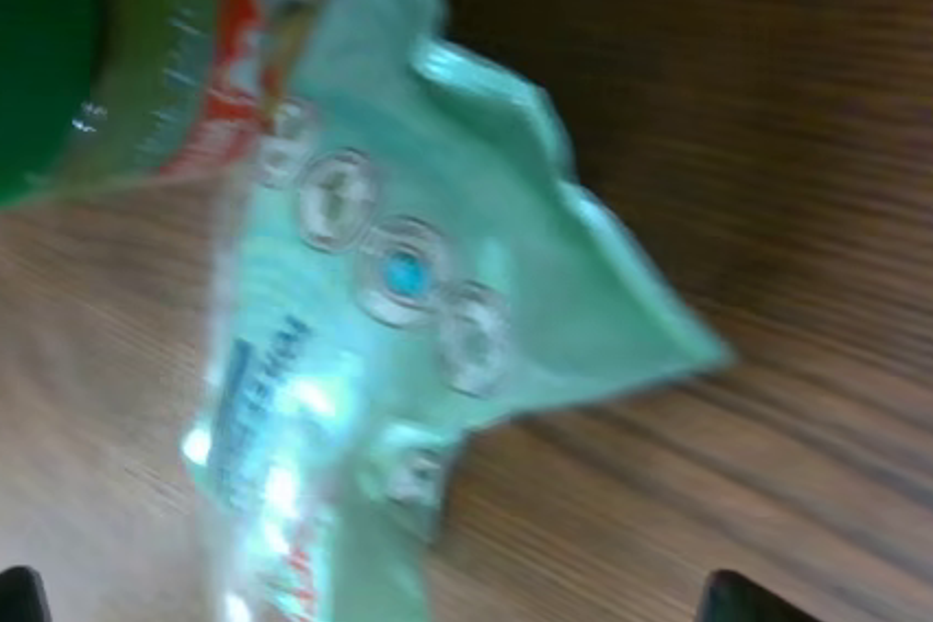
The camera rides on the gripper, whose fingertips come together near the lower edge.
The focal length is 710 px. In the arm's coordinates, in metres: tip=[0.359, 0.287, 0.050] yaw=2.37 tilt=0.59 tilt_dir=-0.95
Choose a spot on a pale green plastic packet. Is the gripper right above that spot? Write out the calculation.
Pale green plastic packet: at (450, 303)
Spot straight below the gripper: (524, 447)
Offset right in the image ≈ 0.003 m
Offset up in the image ≈ 0.040 m
Image right, in the arm's axes = (cos(yaw), sin(yaw)) = (cos(2.37), sin(2.37)) = (-0.717, 0.697)
Image up, in the arm's axes = (-sin(yaw), cos(yaw)) = (-0.697, -0.717)
Move = offset right × image right + offset up × image up = 0.003 × (-0.717, 0.697) + 0.040 × (-0.697, -0.717) = (-0.030, -0.027) m
Goal = tip + move = (0.359, 0.287) + (-0.030, -0.027) = (0.329, 0.260) m
Length of the move = √((-0.030)² + (-0.027)²) = 0.040 m
Lined up (within 0.02 m)? 0.040 ≥ 0.02, so no
